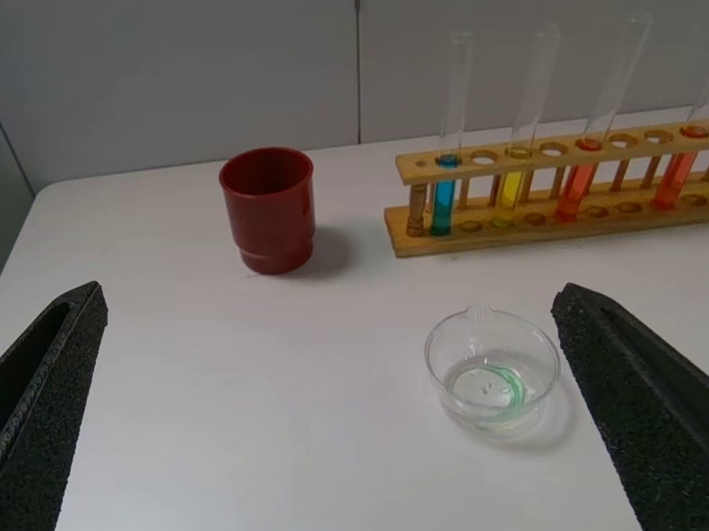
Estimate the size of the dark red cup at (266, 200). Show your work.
Actual span ≈ 11.5 cm
Edge pixels: (264, 148), (270, 274)
Span in pixels = sqrt((270 - 264)^2 + (274 - 148)^2) = 126 px
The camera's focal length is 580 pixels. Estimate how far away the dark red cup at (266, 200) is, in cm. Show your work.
Distance = focal length * actual span / span in pixels = 580 * 11.5 / 126 = 52.9 cm
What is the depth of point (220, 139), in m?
0.683
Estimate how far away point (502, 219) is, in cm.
53.5
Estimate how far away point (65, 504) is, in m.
0.395
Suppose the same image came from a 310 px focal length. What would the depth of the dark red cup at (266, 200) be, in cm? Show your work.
Distance = focal length * actual span / span in pixels = 310 * 11.5 / 126 = 28.3 cm
